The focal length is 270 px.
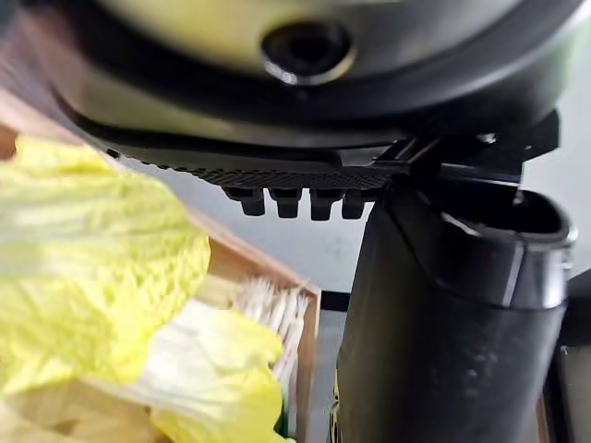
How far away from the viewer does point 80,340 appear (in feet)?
0.495

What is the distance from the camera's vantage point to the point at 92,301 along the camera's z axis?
0.155 m

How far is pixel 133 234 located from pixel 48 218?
4.5cm

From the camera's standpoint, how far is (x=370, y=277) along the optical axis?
6.3cm

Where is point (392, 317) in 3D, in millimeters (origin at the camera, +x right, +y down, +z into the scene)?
(16, 15, 53)

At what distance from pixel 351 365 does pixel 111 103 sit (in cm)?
7.4

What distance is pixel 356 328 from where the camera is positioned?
0.068 m

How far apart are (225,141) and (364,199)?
0.209 feet

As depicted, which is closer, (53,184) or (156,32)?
(156,32)

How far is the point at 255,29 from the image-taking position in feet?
0.123

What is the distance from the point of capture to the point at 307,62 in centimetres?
4.2

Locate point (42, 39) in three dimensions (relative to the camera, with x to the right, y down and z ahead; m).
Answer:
(-0.040, -0.031, 0.040)

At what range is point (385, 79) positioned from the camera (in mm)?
42

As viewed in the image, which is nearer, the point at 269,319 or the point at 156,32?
the point at 156,32

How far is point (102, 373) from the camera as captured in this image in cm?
16.0

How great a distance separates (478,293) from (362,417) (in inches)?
1.56

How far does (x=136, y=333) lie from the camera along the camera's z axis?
0.555 ft

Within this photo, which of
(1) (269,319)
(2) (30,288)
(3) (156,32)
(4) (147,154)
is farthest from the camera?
(1) (269,319)

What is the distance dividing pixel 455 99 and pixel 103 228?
20.7 centimetres

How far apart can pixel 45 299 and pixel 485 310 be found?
0.668 ft

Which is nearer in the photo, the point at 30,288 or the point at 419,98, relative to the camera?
the point at 419,98

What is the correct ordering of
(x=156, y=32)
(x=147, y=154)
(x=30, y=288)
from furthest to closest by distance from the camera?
(x=30, y=288) → (x=147, y=154) → (x=156, y=32)

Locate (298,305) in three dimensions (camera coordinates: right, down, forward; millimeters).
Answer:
(-15, 113, 459)
